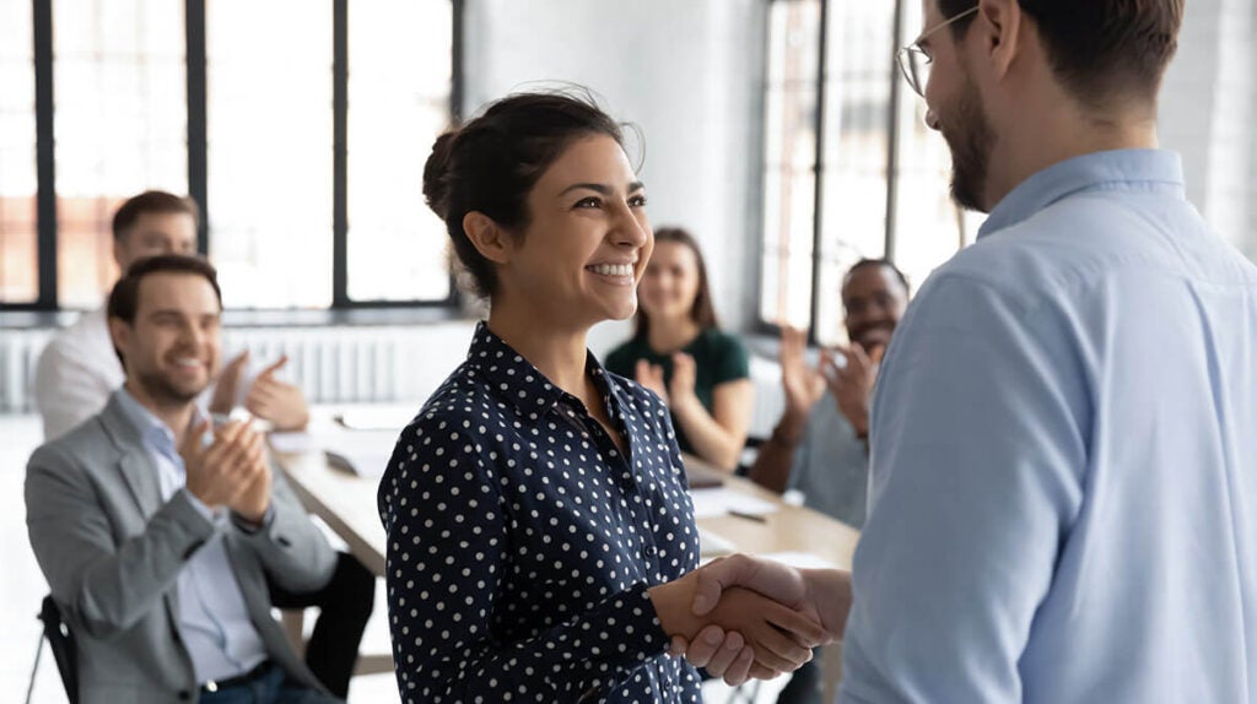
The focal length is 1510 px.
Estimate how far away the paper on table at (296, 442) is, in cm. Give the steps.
Edges: (270, 443), (315, 443)
Real size ≈ 12.6 cm
Apparent size = 315 - 270 = 45 px
Distance from the camera = focal length × real size / apparent size = 1510 × 12.6 / 45 = 422.8 cm
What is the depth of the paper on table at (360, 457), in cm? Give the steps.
Edges: (321, 441), (397, 440)
Real size ≈ 20.4 cm
Apparent size = √((397 - 321)² + (441 - 440)²) = 76 px
Distance from the camera = focal length × real size / apparent size = 1510 × 20.4 / 76 = 405.3 cm
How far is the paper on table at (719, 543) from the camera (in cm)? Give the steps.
Edges: (700, 548), (736, 548)
Real size ≈ 7.0 cm
Apparent size = 736 - 700 = 36 px
Distance from the camera = focal length × real size / apparent size = 1510 × 7.0 / 36 = 293.6 cm
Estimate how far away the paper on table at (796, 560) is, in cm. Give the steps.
Edges: (758, 554), (838, 565)
Real size ≈ 15.7 cm
Apparent size = √((838 - 758)² + (565 - 554)²) = 81 px
Distance from the camera = focal length × real size / apparent size = 1510 × 15.7 / 81 = 292.7 cm
